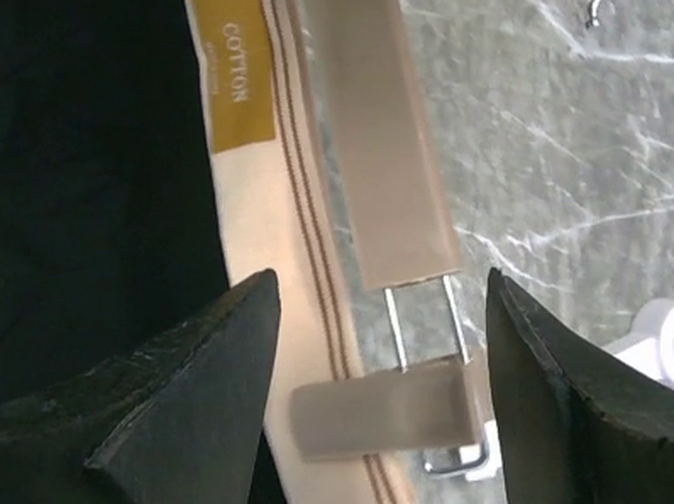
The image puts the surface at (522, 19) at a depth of 39.4 cm.
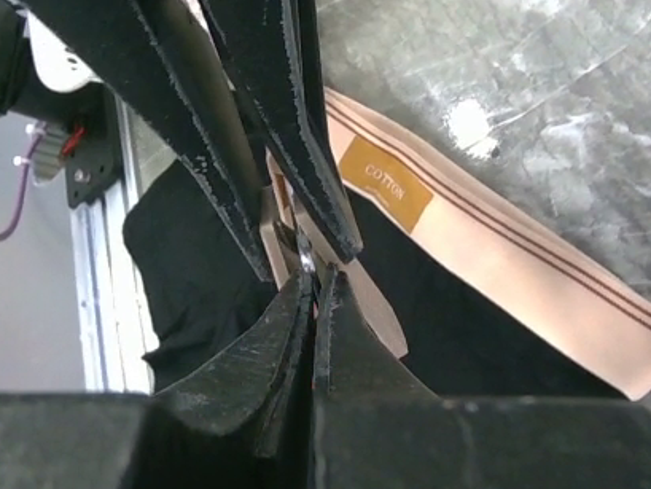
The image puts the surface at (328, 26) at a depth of 37.0 cm.
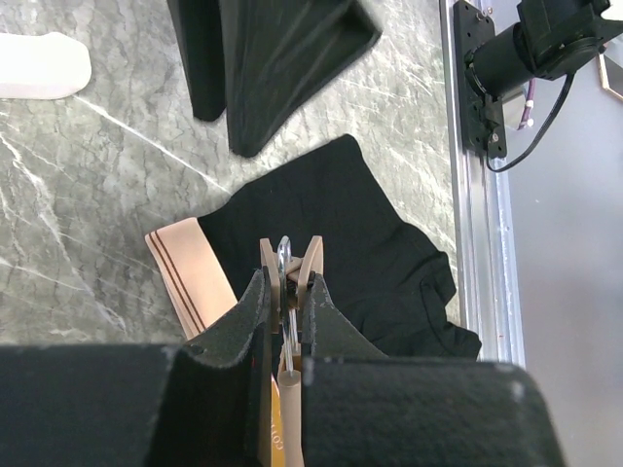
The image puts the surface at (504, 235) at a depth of 43.4 cm.
